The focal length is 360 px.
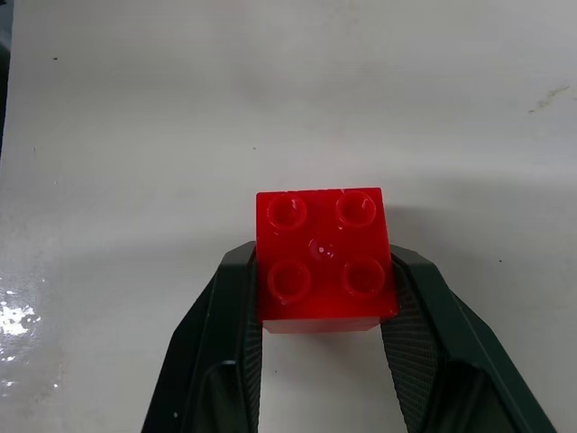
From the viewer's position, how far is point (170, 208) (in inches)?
4.69

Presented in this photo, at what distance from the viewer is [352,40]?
13.3 centimetres

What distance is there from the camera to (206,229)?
0.12m

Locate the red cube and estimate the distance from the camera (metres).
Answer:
(322, 258), 0.080 metres

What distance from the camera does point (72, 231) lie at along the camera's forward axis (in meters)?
0.12

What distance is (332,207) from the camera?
0.08m

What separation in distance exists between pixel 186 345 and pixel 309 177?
0.238 feet

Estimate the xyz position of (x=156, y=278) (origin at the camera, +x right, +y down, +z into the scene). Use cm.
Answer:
(-4.1, 2.0, 11.4)

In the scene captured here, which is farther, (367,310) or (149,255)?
(149,255)

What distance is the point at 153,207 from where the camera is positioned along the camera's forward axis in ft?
0.39

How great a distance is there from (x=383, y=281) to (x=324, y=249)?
1.5 centimetres

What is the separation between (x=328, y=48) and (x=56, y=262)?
4.81 inches

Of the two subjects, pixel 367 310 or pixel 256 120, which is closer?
pixel 367 310

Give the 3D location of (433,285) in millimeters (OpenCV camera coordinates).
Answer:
(29, 14, 69)

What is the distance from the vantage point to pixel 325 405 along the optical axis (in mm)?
68

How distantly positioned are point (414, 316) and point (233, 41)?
0.12 metres

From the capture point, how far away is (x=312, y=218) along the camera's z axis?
3.25 inches

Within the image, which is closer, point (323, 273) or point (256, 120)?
point (323, 273)
